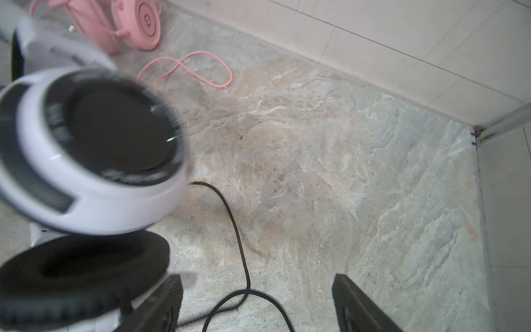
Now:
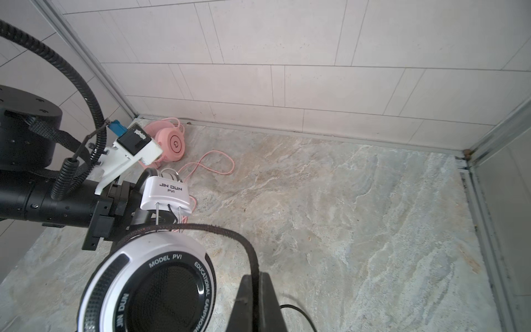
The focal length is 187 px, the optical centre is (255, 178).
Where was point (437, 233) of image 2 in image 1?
[446, 200]
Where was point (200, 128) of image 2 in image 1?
[186, 17]
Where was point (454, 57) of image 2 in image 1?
out of view
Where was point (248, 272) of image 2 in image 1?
[240, 212]
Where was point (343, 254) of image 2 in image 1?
[354, 207]
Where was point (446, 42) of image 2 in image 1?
out of view
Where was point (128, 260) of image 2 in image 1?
moved
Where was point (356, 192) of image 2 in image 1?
[374, 144]
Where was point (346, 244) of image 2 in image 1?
[358, 197]
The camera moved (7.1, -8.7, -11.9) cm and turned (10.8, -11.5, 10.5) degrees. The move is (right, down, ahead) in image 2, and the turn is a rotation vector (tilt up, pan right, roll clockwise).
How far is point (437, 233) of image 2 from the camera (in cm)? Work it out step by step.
Same point in image 1: (446, 200)
Lens distortion: small
With the camera's turn undone = (446, 200) rotated by (-10.8, 11.5, -10.5) degrees = (557, 197)
Shift in x = 557 − 437 = 120 px
Pixels from centre = 557 − 255 = 302 px
Depth = (focal length × move right − pixels from centre × move ahead) / shift = (187 × 7.1 − 302 × (-11.9)) / 120 = (1327.7 − (-3593.8)) / 120 = 4921.5 / 120 = 41.0 cm
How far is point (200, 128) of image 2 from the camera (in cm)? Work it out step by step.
Same point in image 1: (186, 17)
Lens distortion: small, but non-square pixels can throw off triangulation
Depth ≈ 70.3 cm
